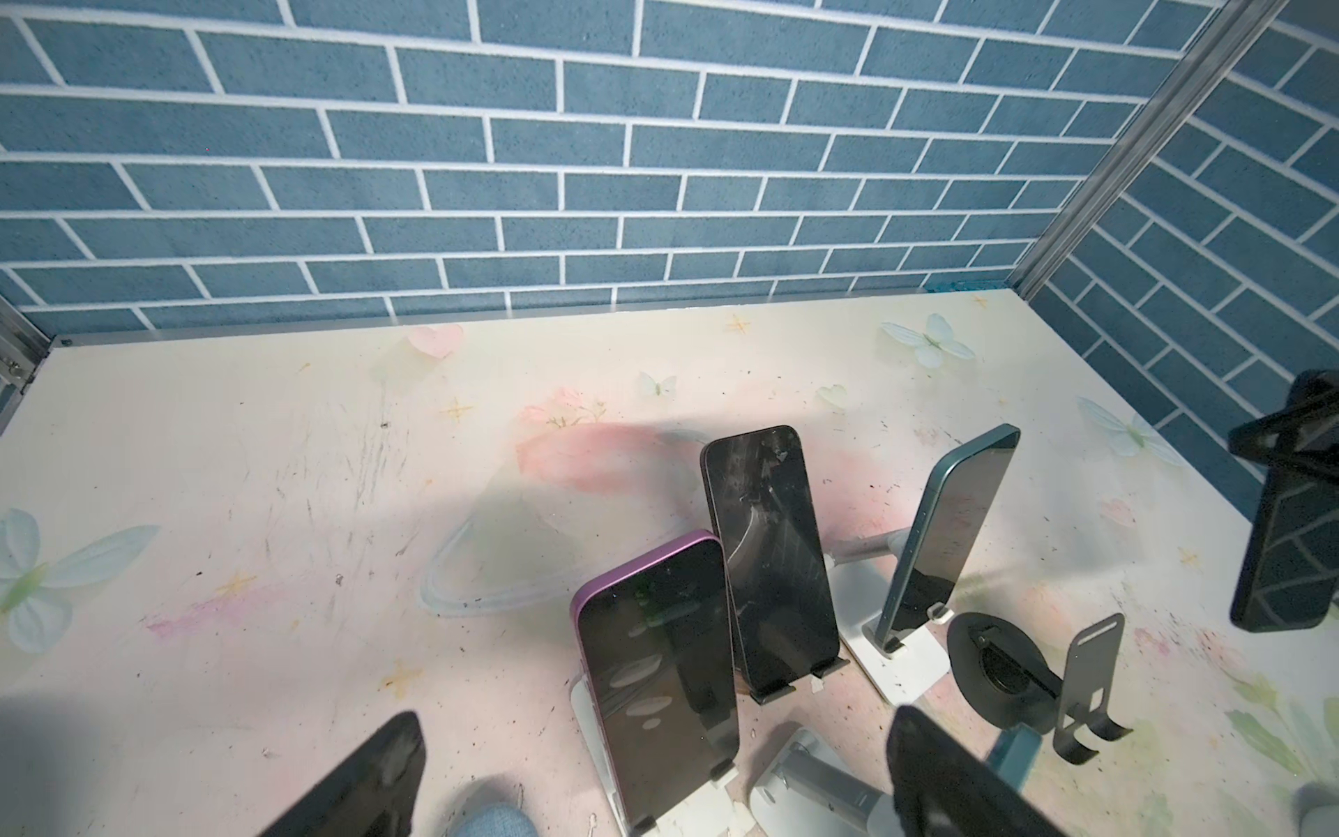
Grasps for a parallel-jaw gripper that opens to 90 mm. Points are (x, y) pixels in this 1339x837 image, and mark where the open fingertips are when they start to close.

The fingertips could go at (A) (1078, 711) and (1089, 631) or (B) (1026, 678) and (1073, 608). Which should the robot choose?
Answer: B

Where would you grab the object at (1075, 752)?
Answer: [[1041, 627], [1130, 714]]

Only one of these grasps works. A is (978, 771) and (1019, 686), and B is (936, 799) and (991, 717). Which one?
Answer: B

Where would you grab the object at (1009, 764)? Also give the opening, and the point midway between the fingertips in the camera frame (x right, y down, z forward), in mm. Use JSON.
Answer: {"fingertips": [[936, 725], [1001, 796]], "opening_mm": 32, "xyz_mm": [136, 121, 201]}

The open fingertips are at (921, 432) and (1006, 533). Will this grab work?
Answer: Yes

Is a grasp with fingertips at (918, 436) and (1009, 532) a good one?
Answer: Yes

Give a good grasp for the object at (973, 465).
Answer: [[936, 454], [993, 510]]

